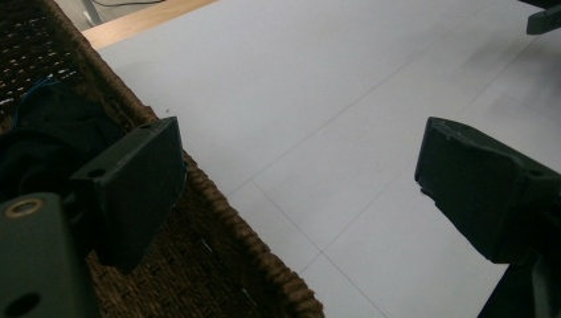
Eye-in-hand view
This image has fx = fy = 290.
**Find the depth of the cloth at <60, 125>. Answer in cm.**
21.1cm

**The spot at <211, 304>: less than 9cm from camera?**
no

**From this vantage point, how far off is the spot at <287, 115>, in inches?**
12.4in

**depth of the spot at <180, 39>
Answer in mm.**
396mm

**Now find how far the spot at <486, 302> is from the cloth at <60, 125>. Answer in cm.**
34.1cm

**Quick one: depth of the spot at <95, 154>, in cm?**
21.1cm

